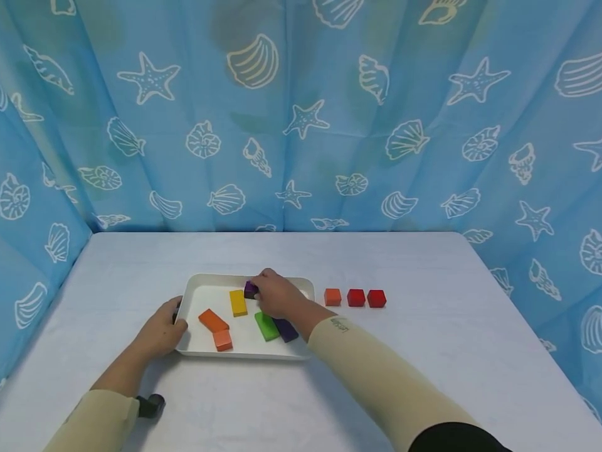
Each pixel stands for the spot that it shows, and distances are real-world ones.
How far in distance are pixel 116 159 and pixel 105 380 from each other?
0.498 meters

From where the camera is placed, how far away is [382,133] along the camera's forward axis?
67.2 centimetres

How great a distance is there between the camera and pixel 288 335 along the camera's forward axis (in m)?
0.594

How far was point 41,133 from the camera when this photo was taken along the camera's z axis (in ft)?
2.015

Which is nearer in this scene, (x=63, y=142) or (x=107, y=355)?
(x=107, y=355)

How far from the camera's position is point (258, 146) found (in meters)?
0.664

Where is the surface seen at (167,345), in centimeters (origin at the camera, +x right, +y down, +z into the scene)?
(-22.7, 22.5, 50.8)

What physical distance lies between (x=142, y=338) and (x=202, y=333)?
0.124 meters

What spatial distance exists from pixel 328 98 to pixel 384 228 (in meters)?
0.422

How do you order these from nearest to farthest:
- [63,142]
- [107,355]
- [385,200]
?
1. [107,355]
2. [63,142]
3. [385,200]

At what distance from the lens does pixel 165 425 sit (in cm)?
47.3

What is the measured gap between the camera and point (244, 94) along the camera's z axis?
1.903 feet

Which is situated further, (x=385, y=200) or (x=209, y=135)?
(x=385, y=200)

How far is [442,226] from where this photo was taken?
35.50 inches

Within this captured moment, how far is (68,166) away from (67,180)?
0.052 metres

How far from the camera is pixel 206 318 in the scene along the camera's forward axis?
60.7 cm

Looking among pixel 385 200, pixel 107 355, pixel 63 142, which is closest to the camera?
pixel 107 355

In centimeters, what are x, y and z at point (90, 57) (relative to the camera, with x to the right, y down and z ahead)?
(-36.9, -32.7, 51.3)

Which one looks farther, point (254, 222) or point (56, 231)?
point (254, 222)

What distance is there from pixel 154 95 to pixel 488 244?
3.045 ft

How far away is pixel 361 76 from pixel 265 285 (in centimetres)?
46.1

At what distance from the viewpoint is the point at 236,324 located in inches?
23.98

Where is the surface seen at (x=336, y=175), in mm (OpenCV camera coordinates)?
(82, -131, 742)
